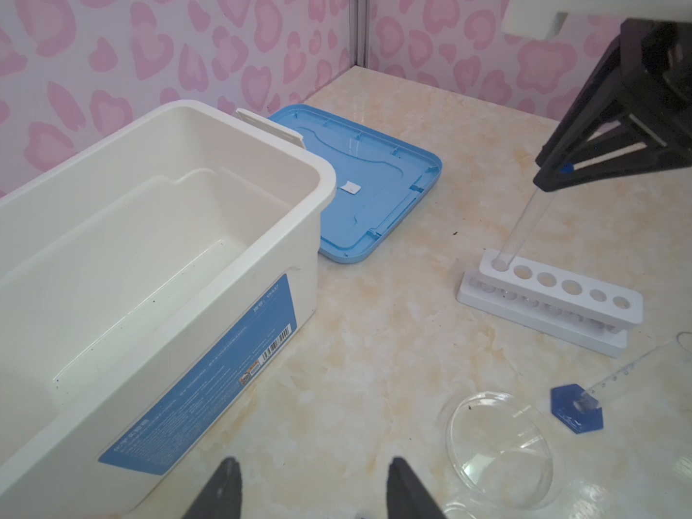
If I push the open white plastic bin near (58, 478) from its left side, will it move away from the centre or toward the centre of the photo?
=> toward the centre
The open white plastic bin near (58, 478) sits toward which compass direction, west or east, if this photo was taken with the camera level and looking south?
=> east
